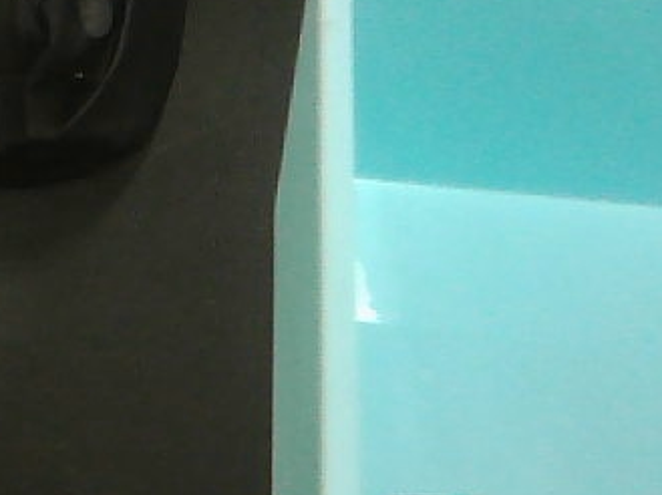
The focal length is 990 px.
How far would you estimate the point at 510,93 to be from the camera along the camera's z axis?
9.26 inches

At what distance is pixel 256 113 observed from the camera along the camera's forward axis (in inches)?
30.17

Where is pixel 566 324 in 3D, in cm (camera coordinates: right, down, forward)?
(5.7, 1.9, 24.0)

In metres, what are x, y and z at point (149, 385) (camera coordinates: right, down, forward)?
(-0.107, 0.082, 0.586)

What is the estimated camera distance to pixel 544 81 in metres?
0.23

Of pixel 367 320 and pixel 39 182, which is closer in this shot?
pixel 367 320

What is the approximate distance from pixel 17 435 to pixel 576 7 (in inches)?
16.40

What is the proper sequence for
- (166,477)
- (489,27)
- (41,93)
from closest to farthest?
(489,27)
(166,477)
(41,93)

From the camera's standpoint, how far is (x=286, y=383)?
0.17m

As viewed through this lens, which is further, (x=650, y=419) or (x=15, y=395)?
(x=15, y=395)

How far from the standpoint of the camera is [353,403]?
119 millimetres

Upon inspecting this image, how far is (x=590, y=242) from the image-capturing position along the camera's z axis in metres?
0.25

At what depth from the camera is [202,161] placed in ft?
2.38

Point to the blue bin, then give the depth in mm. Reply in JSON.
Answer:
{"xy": [648, 347], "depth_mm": 240}

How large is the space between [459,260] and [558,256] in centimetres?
2.5

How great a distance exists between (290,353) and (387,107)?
0.09 m

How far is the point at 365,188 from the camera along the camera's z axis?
0.25 m

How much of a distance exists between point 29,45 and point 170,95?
0.500ft

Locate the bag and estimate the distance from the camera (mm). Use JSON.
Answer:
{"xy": [51, 1], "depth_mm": 589}
